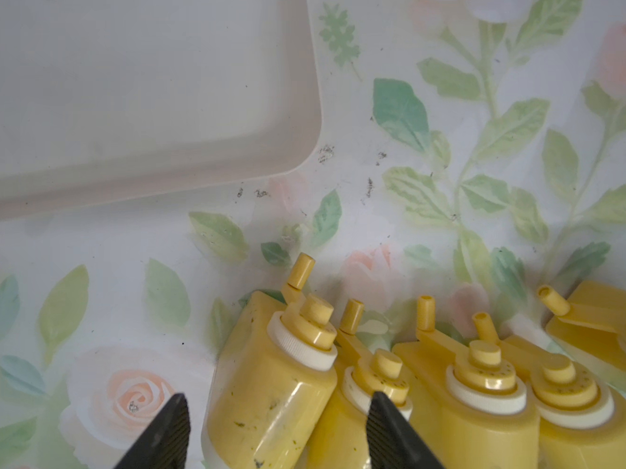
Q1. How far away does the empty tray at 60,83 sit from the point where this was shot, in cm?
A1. ~17.7 cm

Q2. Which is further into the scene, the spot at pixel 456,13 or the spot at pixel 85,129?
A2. the spot at pixel 456,13

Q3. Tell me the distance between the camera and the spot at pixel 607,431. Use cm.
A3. ~17.0 cm

